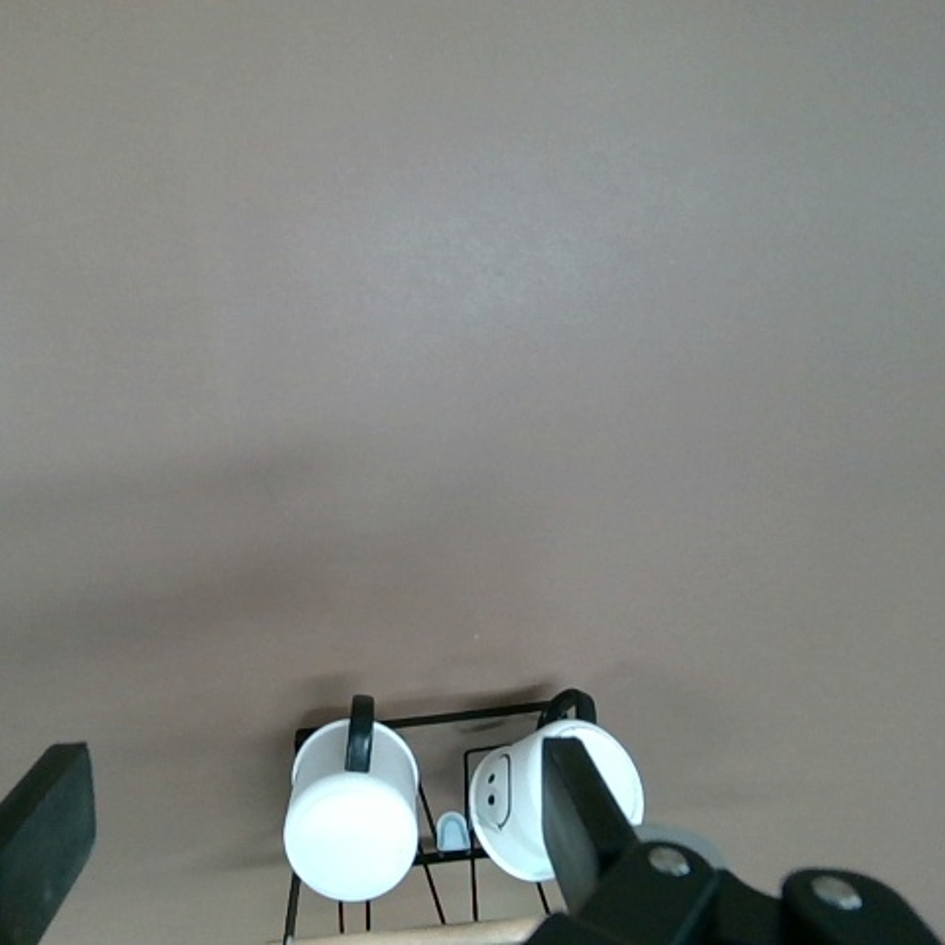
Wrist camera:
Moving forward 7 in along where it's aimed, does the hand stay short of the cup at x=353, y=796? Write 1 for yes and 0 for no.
1
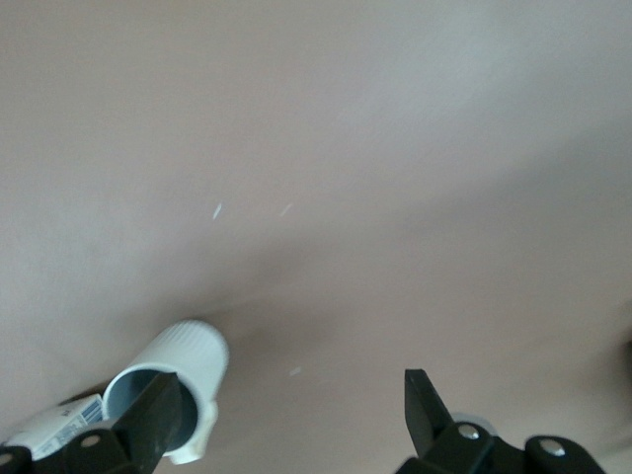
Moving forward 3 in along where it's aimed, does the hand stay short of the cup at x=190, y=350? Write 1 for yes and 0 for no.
1
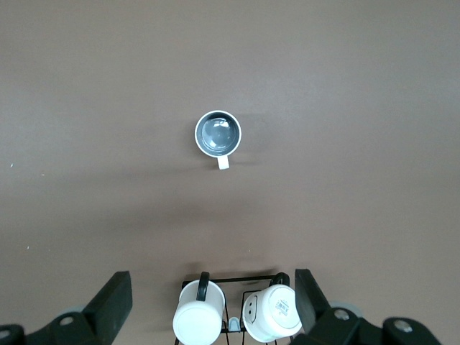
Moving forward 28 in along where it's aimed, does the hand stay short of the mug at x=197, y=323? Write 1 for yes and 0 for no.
0
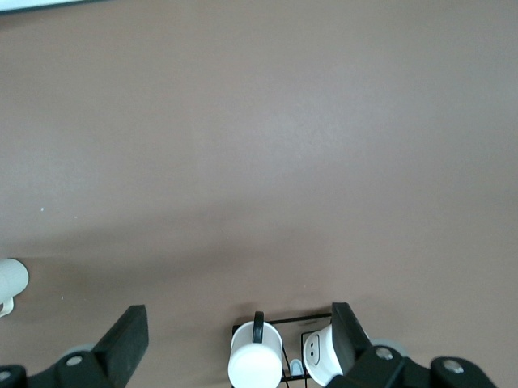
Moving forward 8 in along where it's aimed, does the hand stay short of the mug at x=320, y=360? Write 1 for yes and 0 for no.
1
